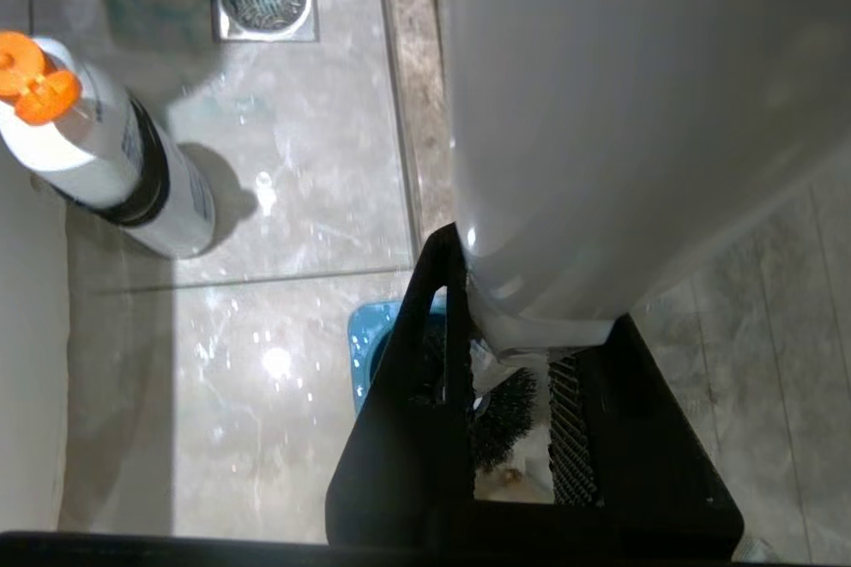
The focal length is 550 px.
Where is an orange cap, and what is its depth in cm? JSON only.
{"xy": [9, 67], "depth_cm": 24.9}
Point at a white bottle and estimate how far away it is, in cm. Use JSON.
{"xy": [81, 134], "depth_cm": 27.7}
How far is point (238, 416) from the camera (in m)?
0.49
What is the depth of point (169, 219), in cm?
39.9
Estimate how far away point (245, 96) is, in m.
0.53
